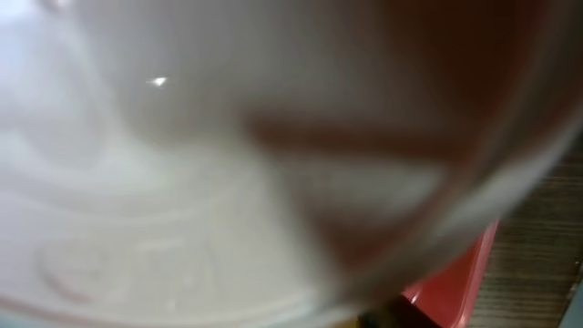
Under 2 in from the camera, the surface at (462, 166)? No.
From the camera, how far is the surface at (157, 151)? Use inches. Approx. 4.2 in.
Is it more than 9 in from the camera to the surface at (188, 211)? No.
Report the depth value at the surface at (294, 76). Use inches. Approx. 3.7 in.
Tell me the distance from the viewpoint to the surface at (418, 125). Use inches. Approx. 3.9 in.
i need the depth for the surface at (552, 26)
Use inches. Approx. 3.5 in.
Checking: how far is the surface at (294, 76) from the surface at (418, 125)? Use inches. Approx. 1.8 in.
